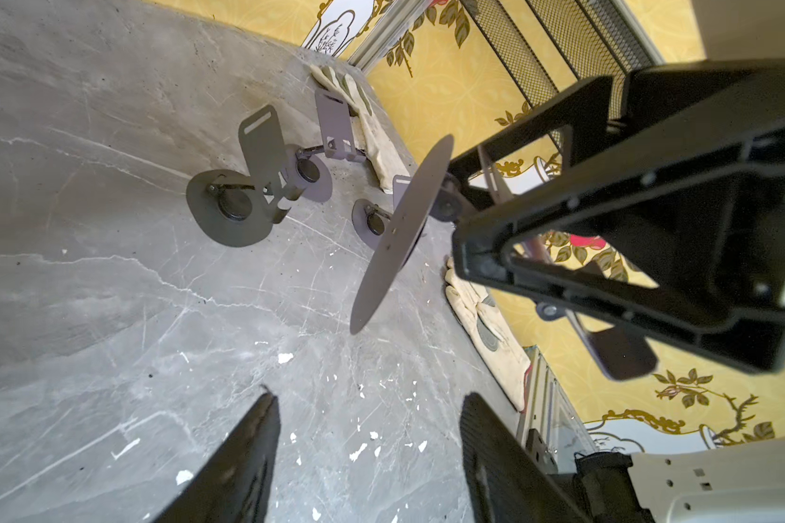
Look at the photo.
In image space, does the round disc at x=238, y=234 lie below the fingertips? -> Nope.
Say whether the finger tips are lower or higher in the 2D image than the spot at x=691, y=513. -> Higher.
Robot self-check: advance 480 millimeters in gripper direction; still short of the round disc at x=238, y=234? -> Nope.
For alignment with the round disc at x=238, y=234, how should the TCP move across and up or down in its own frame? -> Left 0.123 meters and down 0.054 meters.
